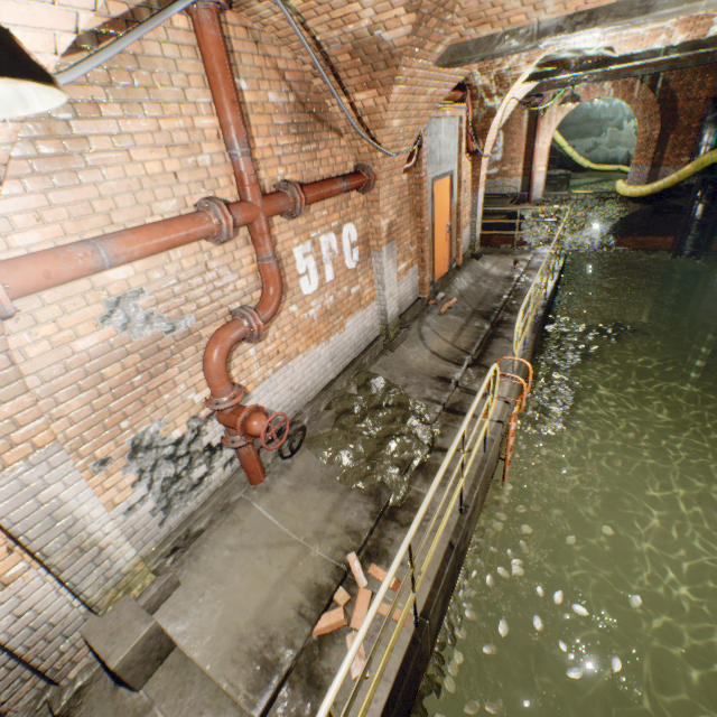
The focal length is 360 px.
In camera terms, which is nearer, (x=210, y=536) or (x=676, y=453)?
(x=210, y=536)

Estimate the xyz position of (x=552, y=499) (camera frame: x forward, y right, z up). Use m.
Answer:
(9.27, 5.03, -3.64)

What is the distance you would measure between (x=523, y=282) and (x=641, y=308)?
9255 millimetres

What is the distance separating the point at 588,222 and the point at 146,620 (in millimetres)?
18336

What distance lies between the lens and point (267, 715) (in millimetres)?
2766

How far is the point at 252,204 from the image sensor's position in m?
3.36

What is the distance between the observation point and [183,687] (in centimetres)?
275

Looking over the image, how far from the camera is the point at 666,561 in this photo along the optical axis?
26.9 feet

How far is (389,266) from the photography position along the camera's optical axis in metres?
5.85

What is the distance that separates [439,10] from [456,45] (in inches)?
34.2

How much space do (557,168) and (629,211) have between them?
12525mm

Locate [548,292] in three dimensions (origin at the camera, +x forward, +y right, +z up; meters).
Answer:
(8.70, 4.61, 1.59)

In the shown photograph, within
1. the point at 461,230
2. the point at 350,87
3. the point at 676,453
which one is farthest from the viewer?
the point at 676,453

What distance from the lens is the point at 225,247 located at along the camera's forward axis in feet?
11.2

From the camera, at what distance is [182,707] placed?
2.65 m

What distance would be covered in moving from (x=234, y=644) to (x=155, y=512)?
133cm

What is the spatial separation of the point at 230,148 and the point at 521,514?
31.1 ft

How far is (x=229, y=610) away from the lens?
3.27 m

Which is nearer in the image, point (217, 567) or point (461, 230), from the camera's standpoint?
point (217, 567)

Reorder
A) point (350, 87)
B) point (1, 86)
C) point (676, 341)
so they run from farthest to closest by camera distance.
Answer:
point (676, 341) → point (350, 87) → point (1, 86)

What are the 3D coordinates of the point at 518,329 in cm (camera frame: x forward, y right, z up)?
(546, 243, 44)

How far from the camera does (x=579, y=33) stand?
11.0 ft
